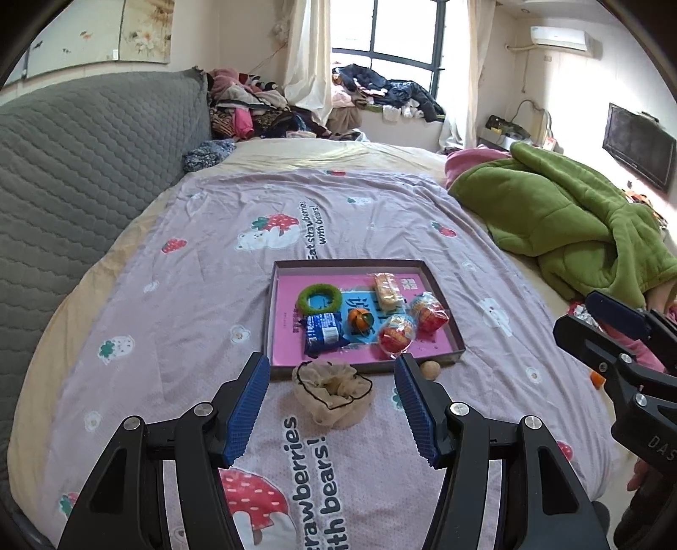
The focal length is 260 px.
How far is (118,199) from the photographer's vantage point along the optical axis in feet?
1.964

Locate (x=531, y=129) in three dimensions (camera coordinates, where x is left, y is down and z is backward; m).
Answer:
(-2.381, -1.942, -2.020)

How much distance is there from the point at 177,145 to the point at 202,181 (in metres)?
0.386

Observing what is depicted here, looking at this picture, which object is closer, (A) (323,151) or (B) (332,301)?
(B) (332,301)

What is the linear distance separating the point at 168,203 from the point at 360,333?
73.7 centimetres

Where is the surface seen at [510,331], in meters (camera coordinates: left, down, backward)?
(-0.338, 0.079, -0.415)

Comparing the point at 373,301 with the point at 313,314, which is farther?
the point at 373,301

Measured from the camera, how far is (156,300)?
416 mm

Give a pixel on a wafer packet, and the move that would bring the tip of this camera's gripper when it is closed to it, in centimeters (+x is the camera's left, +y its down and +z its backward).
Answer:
(388, 290), offset (-9.4, -3.4, -31.6)

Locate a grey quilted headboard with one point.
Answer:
(84, 177)

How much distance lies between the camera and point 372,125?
234.9 centimetres

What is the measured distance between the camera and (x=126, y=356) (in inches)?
12.53

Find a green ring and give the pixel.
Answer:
(319, 298)

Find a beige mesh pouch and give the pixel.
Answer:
(334, 391)

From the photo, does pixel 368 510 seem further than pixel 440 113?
No

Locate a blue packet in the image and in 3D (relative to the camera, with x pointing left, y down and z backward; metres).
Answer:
[323, 334], at (0.016, 0.064, -0.374)

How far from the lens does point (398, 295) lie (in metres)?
0.438

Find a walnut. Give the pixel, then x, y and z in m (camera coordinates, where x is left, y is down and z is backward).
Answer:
[430, 367], at (-0.136, 0.109, -0.340)

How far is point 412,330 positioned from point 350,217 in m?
0.396

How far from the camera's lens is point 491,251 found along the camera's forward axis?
1.888 ft

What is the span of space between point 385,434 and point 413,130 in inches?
117.70

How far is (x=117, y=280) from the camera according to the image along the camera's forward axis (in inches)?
17.46

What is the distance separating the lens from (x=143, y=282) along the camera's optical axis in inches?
17.47
